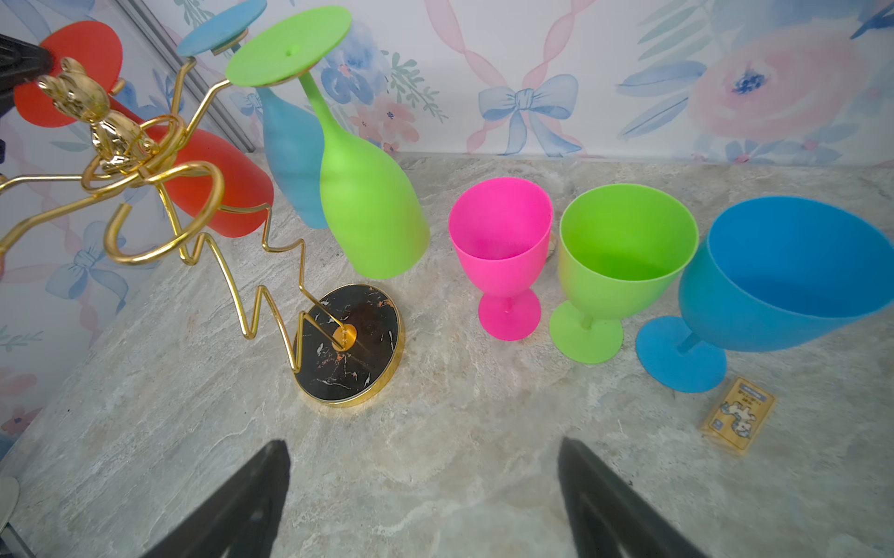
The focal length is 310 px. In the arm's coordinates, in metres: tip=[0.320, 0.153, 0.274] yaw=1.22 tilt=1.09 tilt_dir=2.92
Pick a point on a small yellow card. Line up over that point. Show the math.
Small yellow card: pixel (740, 413)
Spot straight below the gripper: (487, 493)
Error right in the picture ≈ 0.227 m
Error up in the picture ≈ 0.050 m
Picture right, in the arm's axes = (cos(yaw), sin(yaw)) = (cos(1.22), sin(1.22)) = (0.344, 0.939)
Picture up, in the arm's axes = (-sin(yaw), cos(yaw)) = (-0.939, 0.344)
Move = error right × picture right + error up × picture up = 0.227 × (0.344, 0.939) + 0.050 × (-0.939, 0.344) = (0.031, 0.230) m
Target = tip + move = (0.320, 0.153) + (0.031, 0.230) = (0.351, 0.383) m
Distance to move = √(0.031² + 0.230²) = 0.232 m
Lined up before the move (within 0.02 m)? 0.232 ≥ 0.02, so no
